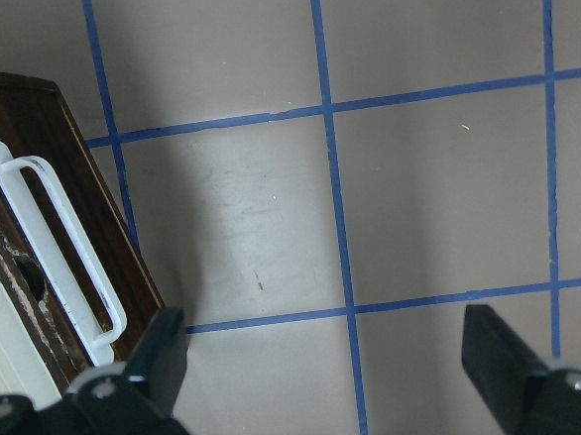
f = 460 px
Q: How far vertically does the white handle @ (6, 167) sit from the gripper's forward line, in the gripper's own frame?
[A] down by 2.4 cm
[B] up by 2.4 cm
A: B
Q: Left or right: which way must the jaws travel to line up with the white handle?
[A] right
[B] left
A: B
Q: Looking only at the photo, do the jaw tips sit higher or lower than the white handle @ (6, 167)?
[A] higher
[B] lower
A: B
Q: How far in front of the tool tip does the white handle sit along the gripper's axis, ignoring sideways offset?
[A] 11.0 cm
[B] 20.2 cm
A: B
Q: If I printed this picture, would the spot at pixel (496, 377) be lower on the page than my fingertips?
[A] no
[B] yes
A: B
